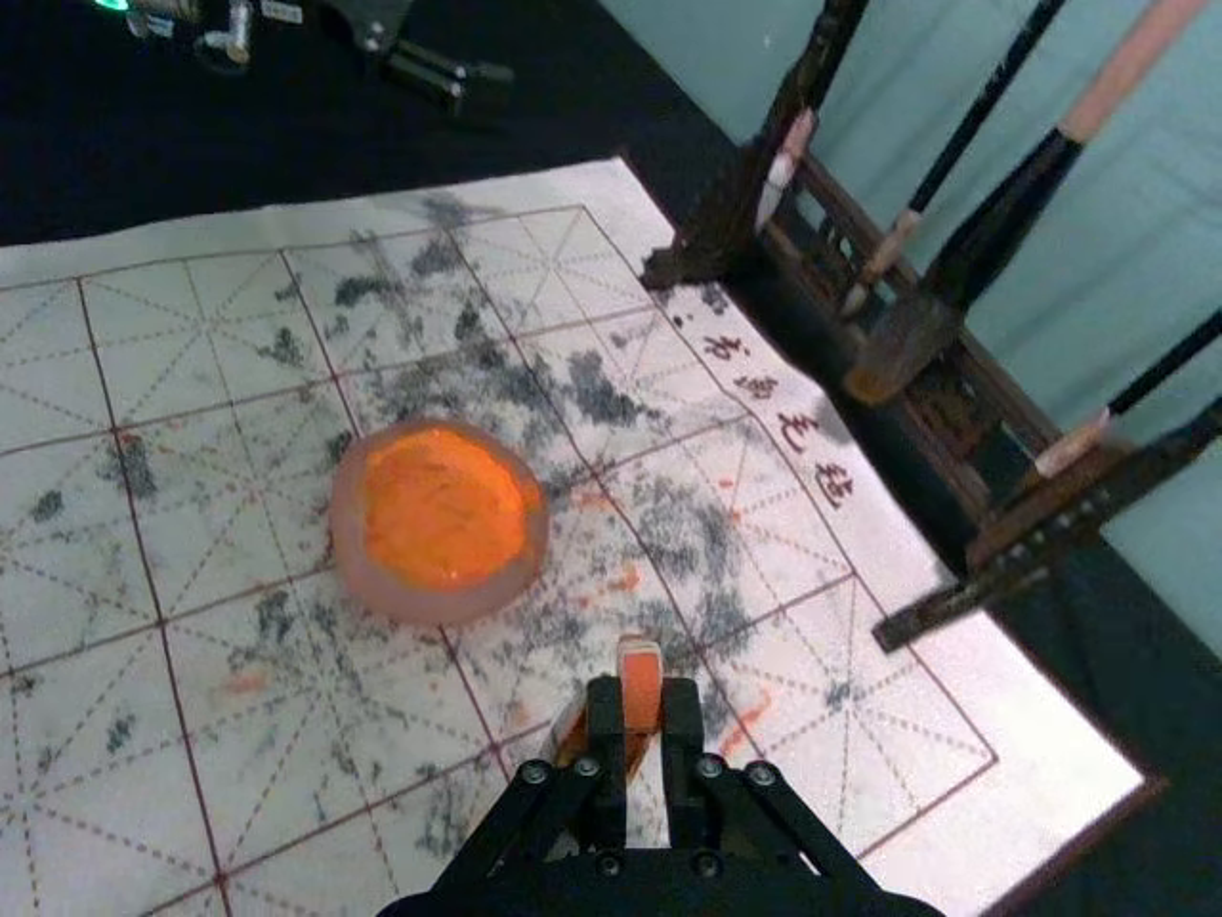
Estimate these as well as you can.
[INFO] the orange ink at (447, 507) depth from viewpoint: 33.4 centimeters
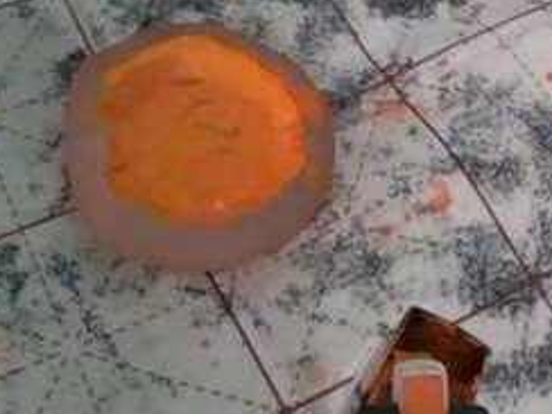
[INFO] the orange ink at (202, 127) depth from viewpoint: 31.7 centimeters
